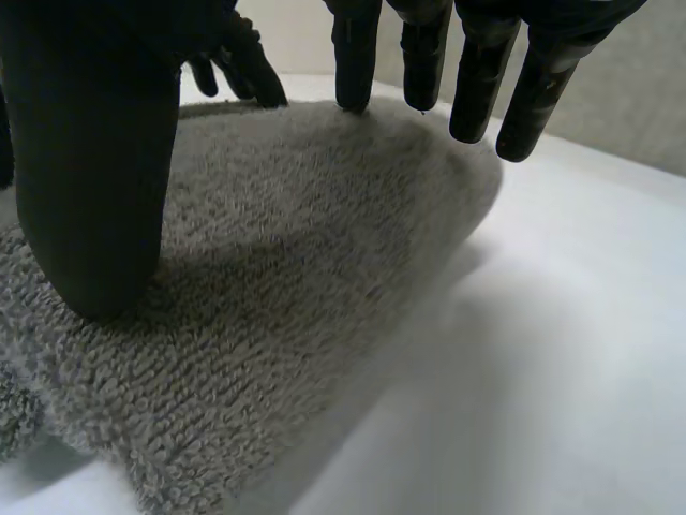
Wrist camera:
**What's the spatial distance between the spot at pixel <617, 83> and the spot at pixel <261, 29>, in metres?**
~0.563m.

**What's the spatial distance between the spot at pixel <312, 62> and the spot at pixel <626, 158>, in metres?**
~0.567m.

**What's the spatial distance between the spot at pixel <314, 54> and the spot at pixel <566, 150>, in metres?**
~0.503m.

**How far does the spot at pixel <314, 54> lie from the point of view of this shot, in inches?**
~32.3in.

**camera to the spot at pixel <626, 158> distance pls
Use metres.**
~0.568m.

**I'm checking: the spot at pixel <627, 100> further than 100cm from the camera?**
Nope.

